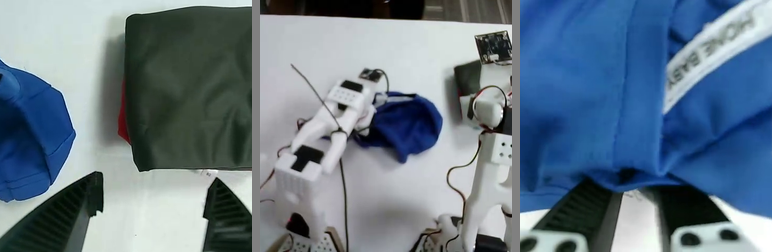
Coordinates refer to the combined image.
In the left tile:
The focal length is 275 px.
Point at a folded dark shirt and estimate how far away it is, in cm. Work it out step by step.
Pixel: (210, 87)
Edges: (215, 6), (216, 169)
Size in pixels = √((216 - 215)² + (169 - 6)²) = 163 px
Physical size ≈ 15.1 cm
Distance from the camera = focal length × physical size / size in pixels = 275 × 15.1 / 163 = 25.5 cm
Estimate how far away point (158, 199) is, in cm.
29.2
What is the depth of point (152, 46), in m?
0.26
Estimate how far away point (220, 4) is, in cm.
32.9
